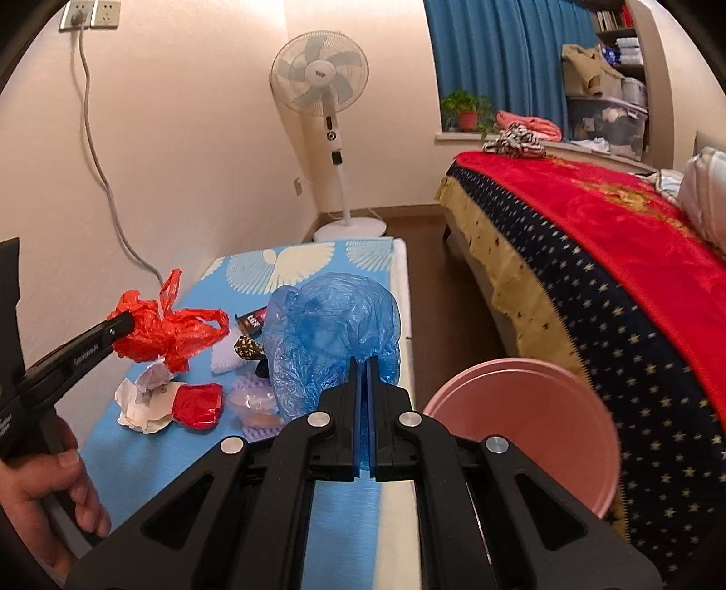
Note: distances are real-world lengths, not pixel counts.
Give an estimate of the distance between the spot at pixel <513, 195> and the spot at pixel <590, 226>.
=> ~21.8 centimetres
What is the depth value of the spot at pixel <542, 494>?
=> ~4.4 centimetres
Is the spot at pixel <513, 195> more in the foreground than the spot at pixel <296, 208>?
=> Yes
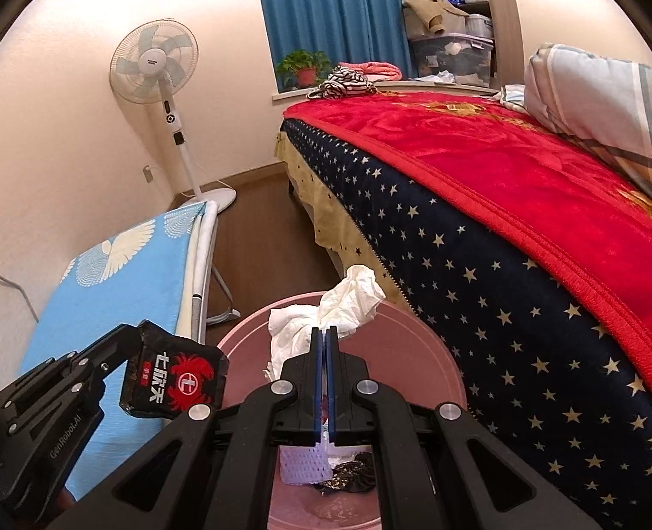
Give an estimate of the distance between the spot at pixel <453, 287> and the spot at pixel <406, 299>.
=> ~8.9 centimetres
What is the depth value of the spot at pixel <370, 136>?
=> ~33.1 centimetres
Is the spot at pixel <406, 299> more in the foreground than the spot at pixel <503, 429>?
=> No
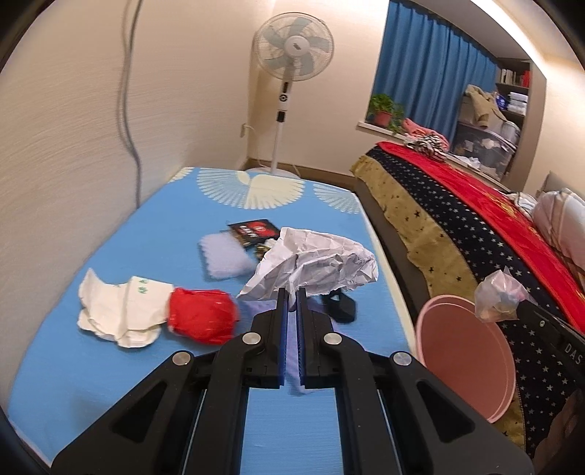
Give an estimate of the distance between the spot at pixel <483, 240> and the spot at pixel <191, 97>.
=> ~78.8 centimetres
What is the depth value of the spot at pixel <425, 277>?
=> ~53.6 centimetres
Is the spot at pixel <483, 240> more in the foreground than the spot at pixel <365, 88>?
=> Yes
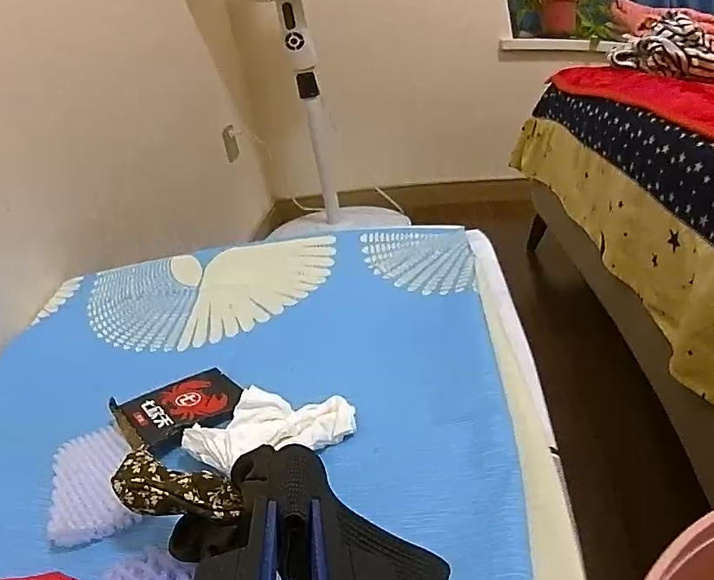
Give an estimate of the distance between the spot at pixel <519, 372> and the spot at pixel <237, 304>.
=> ~25.7 centimetres
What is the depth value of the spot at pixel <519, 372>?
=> ~31.4 centimetres
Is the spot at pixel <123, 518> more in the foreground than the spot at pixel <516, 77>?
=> Yes
